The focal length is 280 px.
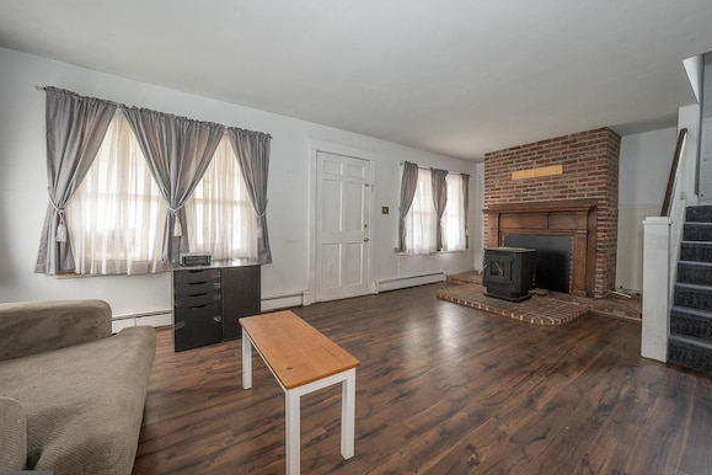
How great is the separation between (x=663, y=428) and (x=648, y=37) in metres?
2.61

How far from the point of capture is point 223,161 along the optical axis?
10.7 ft

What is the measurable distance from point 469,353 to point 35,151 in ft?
13.5

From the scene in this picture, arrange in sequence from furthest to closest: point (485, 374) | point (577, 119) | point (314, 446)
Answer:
point (577, 119) > point (485, 374) > point (314, 446)

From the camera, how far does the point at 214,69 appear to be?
8.47 ft

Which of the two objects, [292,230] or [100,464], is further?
[292,230]

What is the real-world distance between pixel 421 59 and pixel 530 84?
122 centimetres

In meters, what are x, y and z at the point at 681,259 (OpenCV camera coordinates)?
(3.26, 0.22, 2.78)

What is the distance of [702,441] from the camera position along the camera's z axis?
1.45m

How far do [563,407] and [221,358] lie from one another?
248 centimetres

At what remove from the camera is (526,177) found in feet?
15.5

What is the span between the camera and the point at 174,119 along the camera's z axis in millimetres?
2946

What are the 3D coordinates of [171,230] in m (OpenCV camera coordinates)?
(-1.89, -0.07, 2.97)

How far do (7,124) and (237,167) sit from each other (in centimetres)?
177

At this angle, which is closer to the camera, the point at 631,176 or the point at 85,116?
the point at 85,116

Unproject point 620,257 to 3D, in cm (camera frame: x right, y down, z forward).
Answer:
(404, 31, 426)

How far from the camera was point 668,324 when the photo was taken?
231 centimetres

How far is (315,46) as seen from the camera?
2.22 meters

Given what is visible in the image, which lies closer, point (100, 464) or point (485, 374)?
point (100, 464)

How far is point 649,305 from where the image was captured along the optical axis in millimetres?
2344

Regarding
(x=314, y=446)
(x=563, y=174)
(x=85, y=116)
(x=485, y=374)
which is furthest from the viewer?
(x=563, y=174)

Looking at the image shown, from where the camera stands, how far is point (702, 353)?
84.1 inches

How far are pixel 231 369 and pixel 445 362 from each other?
1681 mm
